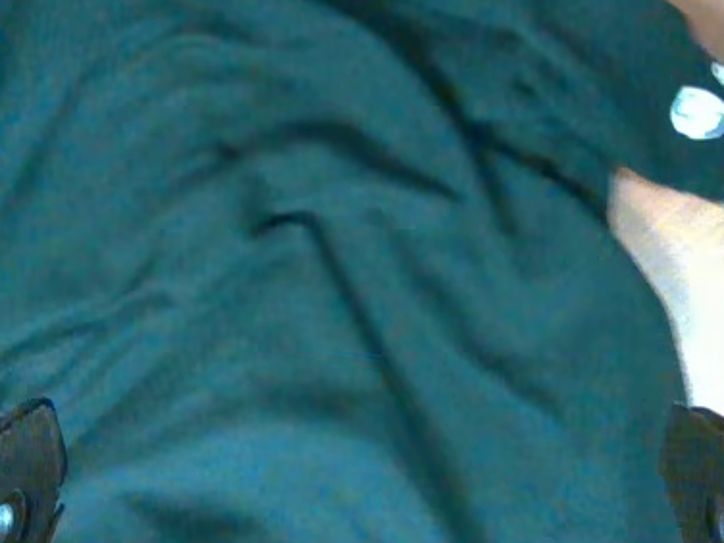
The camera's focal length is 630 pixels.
Before grasping the garment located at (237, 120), should you move the gripper right? Yes or no? no
How far should the end effector advance along its axis to be level with the garment? Round it. 21 centimeters
